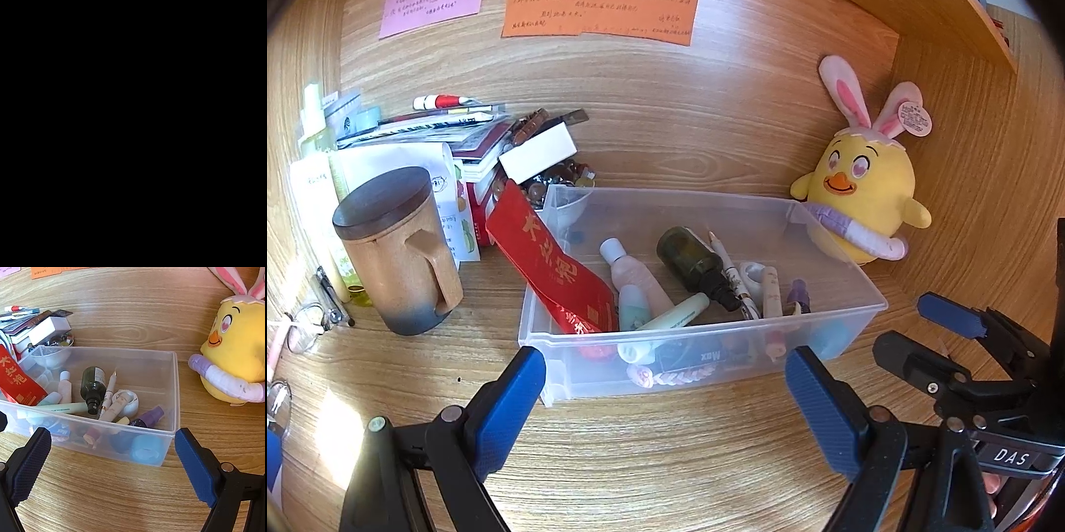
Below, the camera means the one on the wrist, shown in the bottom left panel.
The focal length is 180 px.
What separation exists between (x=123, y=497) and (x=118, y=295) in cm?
35.0

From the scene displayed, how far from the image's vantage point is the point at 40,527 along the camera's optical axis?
138mm

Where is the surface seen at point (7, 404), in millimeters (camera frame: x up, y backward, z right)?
(-10, -180, -152)

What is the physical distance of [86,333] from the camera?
1.268 feet

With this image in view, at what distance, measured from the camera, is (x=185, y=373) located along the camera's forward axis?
1.160 feet

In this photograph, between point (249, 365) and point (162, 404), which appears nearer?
point (249, 365)

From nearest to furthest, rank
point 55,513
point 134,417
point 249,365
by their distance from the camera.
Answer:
point 55,513 < point 249,365 < point 134,417

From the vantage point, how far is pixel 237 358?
0.207m

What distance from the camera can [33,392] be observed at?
0.252m

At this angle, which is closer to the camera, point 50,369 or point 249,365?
point 249,365

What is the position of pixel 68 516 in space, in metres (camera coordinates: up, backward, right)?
(-0.129, -0.155, -0.064)

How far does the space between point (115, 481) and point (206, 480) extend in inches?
5.75

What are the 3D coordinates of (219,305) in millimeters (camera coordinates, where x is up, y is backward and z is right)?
(180, -289, 179)

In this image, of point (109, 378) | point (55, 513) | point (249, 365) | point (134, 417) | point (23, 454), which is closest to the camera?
point (23, 454)

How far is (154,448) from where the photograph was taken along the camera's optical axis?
17.6 cm

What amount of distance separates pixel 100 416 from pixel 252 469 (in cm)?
21.8

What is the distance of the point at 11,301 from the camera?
34.9 cm

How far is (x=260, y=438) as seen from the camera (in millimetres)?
221

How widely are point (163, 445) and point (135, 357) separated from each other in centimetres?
16.2

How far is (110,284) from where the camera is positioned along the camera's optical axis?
0.304 meters

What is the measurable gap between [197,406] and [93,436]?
181 millimetres

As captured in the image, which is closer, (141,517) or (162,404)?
(141,517)

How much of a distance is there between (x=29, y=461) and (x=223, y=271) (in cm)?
35.7
